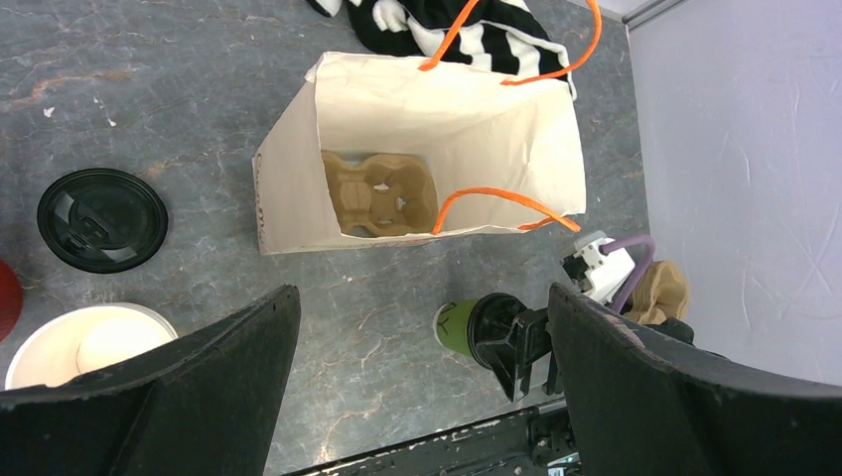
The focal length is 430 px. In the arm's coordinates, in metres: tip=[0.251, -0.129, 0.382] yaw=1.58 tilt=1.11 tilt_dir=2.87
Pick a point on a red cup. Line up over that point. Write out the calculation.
Red cup: at (5, 297)
Spot straight below the gripper: (255, 302)
Error right in the image ~ -0.195 m
Error up in the image ~ 0.004 m
Image right, in the arm's axes = (cos(yaw), sin(yaw)) = (cos(1.58), sin(1.58)) = (-0.009, 1.000)
Image up, in the arm's axes = (-sin(yaw), cos(yaw)) = (-1.000, -0.009)
Move = error right * image right + error up * image up = -0.195 * (-0.009, 1.000) + 0.004 * (-1.000, -0.009) = (-0.002, -0.195) m
New position = tip + move = (0.251, -0.129) + (-0.002, -0.195) = (0.249, -0.324) m
Distance to move = sqrt((-0.002)**2 + (-0.195)**2) = 0.195 m
Lined up before moving (within 0.02 m)? 0.195 >= 0.02, so no
